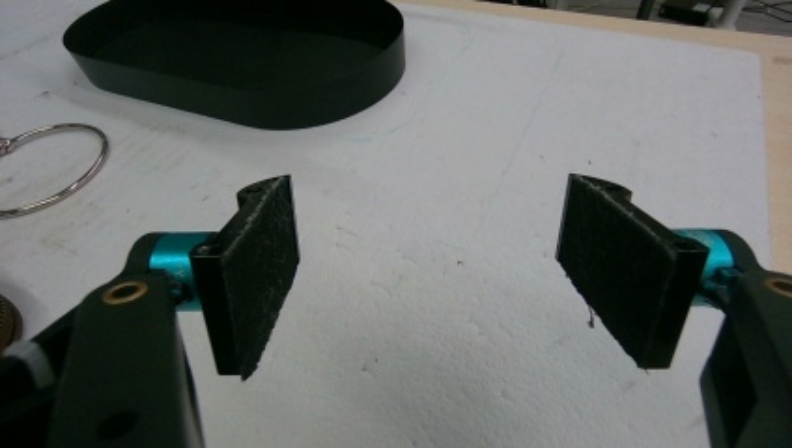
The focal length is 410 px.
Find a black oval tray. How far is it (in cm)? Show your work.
Pixel: (281, 64)
Opposite edges: (79, 64), (404, 64)
Apparent size = 404 - 79 = 325 px
Physical size: about 24.8 cm
Depth = focal length * physical size / apparent size = 410 * 24.8 / 325 = 31.3 cm
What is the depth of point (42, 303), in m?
0.191
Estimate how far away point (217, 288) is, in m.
0.073
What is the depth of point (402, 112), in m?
0.267
